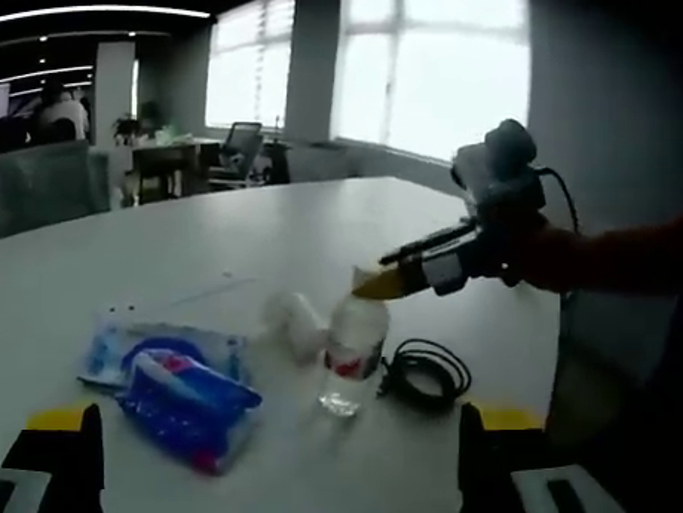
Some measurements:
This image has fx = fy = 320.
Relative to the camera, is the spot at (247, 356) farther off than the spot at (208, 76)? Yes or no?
No.

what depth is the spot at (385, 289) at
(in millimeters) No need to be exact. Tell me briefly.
About 259 millimeters.

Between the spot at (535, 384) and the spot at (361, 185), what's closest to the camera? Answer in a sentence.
The spot at (535, 384) is nearer.

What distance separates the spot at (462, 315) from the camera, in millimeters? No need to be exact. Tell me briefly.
Around 546 millimeters.

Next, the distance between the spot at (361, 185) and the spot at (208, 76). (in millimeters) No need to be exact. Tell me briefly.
Somewhere around 3740 millimeters.

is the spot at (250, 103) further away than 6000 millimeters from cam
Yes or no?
No.

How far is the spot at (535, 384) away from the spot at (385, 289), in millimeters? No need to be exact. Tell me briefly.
Straight line: 361 millimeters.

